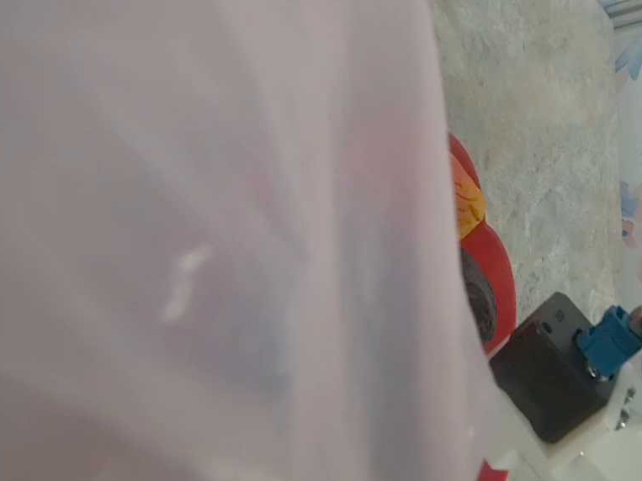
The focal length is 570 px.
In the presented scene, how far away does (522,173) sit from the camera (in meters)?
0.499

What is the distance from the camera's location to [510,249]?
47.5cm

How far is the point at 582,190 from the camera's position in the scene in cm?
60.7

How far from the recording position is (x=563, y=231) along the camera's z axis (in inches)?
22.06
